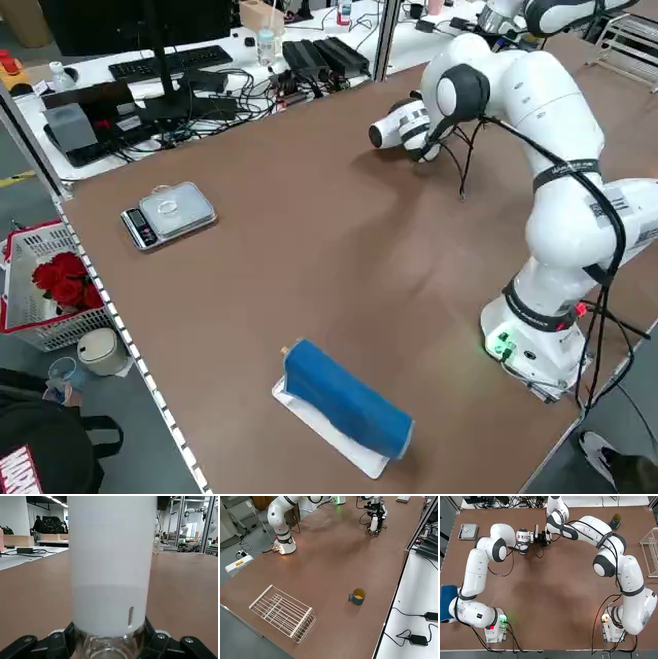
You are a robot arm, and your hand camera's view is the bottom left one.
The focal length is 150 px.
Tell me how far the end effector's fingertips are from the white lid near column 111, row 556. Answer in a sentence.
The distance separating the white lid near column 111, row 556 from the fingertips is 9.0 centimeters.
